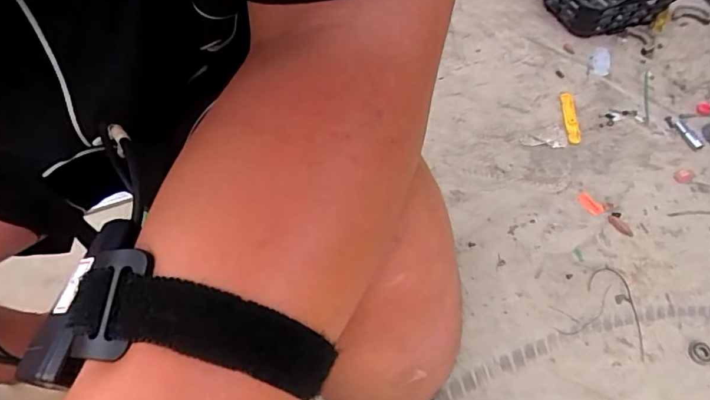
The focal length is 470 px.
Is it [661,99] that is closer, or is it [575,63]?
[661,99]

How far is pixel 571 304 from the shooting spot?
749 millimetres

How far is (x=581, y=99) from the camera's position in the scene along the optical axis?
1.014 metres

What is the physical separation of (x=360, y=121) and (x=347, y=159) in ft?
0.050

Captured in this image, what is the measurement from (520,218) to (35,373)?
791 mm

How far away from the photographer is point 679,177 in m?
0.869

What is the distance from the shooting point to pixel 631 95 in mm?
1011

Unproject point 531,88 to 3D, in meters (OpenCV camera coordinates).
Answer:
(0.409, -0.257, 1.055)

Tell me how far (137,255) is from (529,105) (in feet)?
3.285

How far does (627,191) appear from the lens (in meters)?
0.860

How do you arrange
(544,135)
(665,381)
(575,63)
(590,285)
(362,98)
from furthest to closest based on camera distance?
(575,63) → (544,135) → (590,285) → (665,381) → (362,98)

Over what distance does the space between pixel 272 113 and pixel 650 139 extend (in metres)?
0.985

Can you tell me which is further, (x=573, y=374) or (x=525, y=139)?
(x=525, y=139)

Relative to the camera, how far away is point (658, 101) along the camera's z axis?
0.971 m

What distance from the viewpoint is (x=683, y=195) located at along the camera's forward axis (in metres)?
0.853

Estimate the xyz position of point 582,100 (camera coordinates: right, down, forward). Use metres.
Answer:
(0.511, -0.222, 1.013)

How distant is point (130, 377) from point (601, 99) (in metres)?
1.094

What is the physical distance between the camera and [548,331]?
0.724 m

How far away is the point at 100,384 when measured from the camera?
0.477 ft

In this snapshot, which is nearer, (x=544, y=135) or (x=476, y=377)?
(x=476, y=377)

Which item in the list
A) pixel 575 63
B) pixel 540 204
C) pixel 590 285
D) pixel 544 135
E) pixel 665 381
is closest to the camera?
pixel 665 381

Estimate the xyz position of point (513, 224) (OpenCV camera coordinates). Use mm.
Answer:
(294, 46, 841)

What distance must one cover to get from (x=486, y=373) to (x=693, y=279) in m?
0.410
